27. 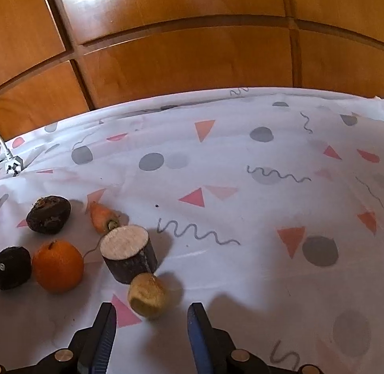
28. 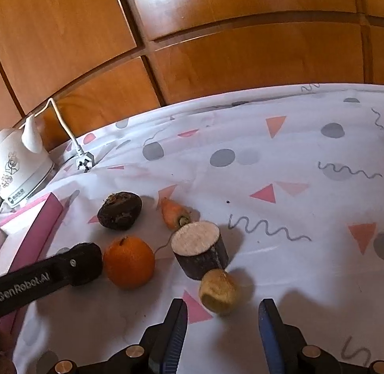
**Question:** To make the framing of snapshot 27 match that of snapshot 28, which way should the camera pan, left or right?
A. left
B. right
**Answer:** A. left

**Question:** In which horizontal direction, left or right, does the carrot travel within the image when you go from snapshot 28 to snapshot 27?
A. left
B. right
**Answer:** A. left

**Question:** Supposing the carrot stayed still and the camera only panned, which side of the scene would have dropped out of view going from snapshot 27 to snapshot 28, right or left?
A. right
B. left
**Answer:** A. right

